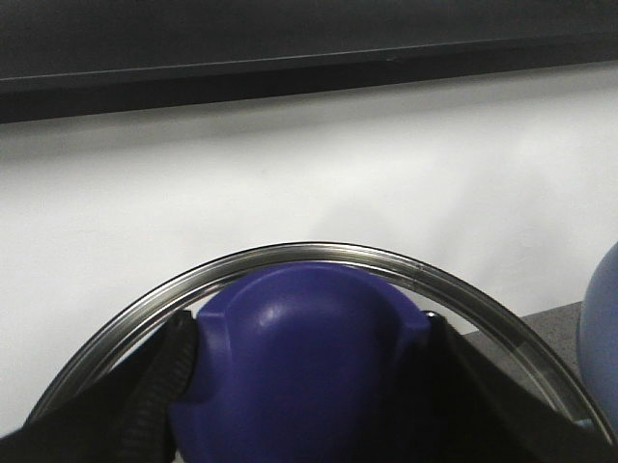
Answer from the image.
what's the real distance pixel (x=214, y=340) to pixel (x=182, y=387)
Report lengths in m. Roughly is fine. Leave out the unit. 0.01
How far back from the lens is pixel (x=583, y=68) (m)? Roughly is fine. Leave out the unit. 0.40
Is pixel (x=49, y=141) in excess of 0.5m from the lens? no
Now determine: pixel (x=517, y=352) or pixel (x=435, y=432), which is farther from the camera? pixel (x=517, y=352)
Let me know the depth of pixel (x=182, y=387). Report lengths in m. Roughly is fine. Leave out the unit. 0.10
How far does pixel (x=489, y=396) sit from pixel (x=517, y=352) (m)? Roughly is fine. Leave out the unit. 0.10
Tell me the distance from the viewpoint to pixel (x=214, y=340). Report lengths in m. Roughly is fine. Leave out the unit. 0.10
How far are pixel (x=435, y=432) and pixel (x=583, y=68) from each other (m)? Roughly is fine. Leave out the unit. 0.40
